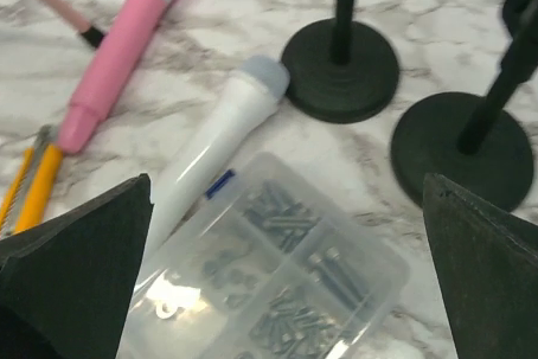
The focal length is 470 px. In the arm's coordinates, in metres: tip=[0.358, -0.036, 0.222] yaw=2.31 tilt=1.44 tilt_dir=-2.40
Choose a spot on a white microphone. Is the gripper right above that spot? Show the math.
White microphone: pixel (256, 87)
Where the gripper would land: (293, 311)
Gap right in the picture ≈ -0.029 m
Gap up in the picture ≈ 0.160 m
Picture right, in the arm's axes = (cos(yaw), sin(yaw)) = (cos(2.31), sin(2.31)) = (-0.674, 0.739)
Picture up, in the arm's axes = (-sin(yaw), cos(yaw)) = (-0.739, -0.674)
Move = gap right × picture right + gap up × picture up = -0.029 × (-0.674, 0.739) + 0.160 × (-0.739, -0.674) = (-0.099, -0.129) m
Target = tip + move = (0.358, -0.036) + (-0.099, -0.129) = (0.259, -0.165) m
Length of the move = √((-0.099)² + (-0.129)²) = 0.163 m
Lined up (within 0.02 m)? 0.163 ≥ 0.02, so no
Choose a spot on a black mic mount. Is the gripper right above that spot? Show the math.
Black mic mount: pixel (461, 136)
Where the gripper would land: (293, 311)
Gap right in the picture ≈ 0.129 m
Gap up in the picture ≈ 0.122 m
Picture right, in the arm's axes = (cos(yaw), sin(yaw)) = (cos(2.31), sin(2.31)) = (-0.674, 0.739)
Picture up, in the arm's axes = (-sin(yaw), cos(yaw)) = (-0.739, -0.674)
Move = gap right × picture right + gap up × picture up = 0.129 × (-0.674, 0.739) + 0.122 × (-0.739, -0.674) = (-0.177, 0.013) m
Target = tip + move = (0.358, -0.036) + (-0.177, 0.013) = (0.181, -0.023) m
Length of the move = √((-0.177)² + 0.013²) = 0.177 m
Lined up (within 0.02 m)? 0.177 ≥ 0.02, so no
